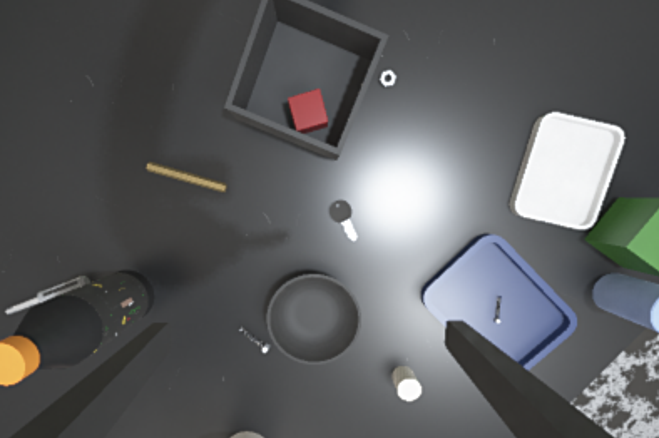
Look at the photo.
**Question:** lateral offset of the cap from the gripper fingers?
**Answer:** 10.4 cm to the right

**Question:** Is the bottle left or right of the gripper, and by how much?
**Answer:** 18.4 cm to the left

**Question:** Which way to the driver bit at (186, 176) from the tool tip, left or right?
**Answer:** left

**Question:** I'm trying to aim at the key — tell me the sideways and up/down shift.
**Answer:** 3.9 cm to the right / 0.8 cm up

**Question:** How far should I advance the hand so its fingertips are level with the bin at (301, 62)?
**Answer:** about 28.0 cm

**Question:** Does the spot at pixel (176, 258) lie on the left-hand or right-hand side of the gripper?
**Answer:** left

